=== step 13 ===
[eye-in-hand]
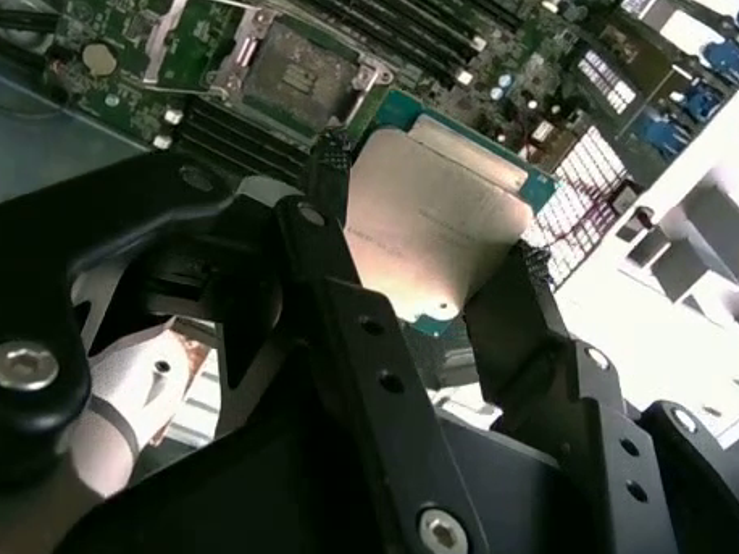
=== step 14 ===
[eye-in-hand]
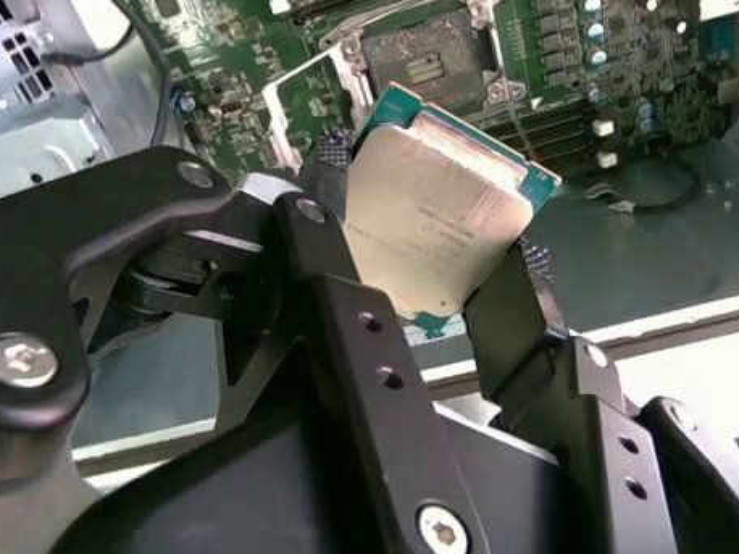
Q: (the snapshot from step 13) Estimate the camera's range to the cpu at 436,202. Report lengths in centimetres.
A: approx. 14.5 cm
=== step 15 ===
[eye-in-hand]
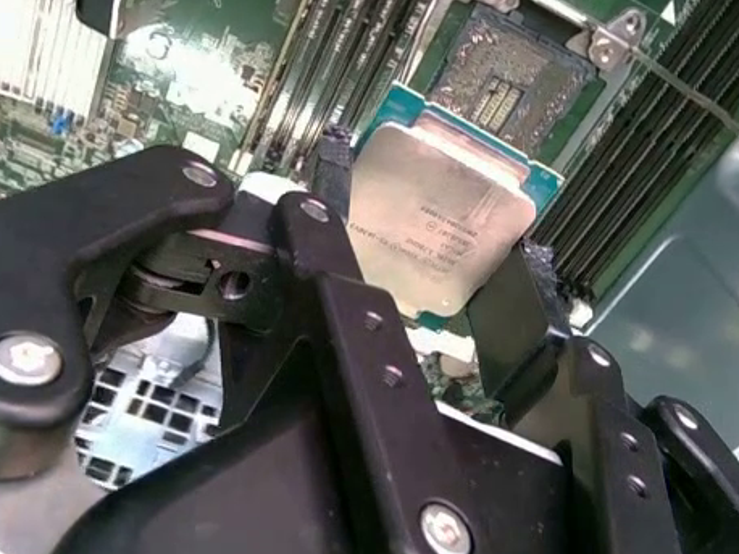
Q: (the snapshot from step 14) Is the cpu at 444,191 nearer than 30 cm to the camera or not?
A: yes
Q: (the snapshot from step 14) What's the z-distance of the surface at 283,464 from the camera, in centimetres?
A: approx. 7.0 cm
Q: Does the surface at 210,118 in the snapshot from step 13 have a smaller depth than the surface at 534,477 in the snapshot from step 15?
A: no
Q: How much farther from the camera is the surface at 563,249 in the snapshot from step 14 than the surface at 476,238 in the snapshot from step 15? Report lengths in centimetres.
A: 18.9 cm
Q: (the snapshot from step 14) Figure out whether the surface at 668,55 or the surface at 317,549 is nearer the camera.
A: the surface at 317,549
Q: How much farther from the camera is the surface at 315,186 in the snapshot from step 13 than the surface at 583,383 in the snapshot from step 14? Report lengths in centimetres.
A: 2.2 cm
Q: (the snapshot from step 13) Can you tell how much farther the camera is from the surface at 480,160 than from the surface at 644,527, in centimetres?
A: approx. 6.0 cm
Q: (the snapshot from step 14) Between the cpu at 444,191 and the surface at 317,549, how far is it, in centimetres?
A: approx. 9.2 cm
